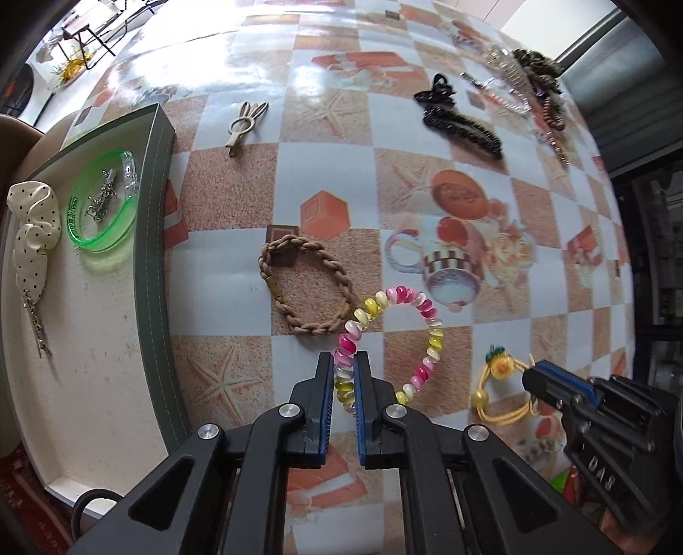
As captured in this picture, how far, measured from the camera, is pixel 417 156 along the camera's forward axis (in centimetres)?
17.5

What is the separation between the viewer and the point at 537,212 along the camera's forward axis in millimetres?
195

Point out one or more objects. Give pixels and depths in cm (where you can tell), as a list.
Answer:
- dotted white bow clip (34, 231)
- green bangle (103, 214)
- brown braided bracelet (299, 286)
- dark-rimmed tray (158, 256): 13.1 cm
- beige clip (246, 124): 15.5 cm

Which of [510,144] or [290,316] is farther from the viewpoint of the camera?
[510,144]

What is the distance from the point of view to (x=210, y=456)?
0.185 ft

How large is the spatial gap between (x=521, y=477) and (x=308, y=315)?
0.433ft

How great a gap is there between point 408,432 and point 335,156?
0.548 ft

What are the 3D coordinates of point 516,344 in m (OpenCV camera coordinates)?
(0.138, 0.043, 0.176)

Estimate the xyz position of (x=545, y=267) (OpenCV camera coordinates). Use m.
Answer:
(0.185, -0.022, 0.190)

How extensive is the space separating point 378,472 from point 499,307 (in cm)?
14.9

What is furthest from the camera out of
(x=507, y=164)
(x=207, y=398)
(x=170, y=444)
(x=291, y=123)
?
(x=507, y=164)

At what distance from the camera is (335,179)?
162mm

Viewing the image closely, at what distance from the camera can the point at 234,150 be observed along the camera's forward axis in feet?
0.501

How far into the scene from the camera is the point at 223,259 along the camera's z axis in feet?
0.480

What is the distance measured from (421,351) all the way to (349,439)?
0.240 feet

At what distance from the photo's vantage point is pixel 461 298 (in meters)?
0.169

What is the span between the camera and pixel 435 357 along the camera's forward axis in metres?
0.144

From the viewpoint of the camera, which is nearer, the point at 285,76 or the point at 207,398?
the point at 207,398
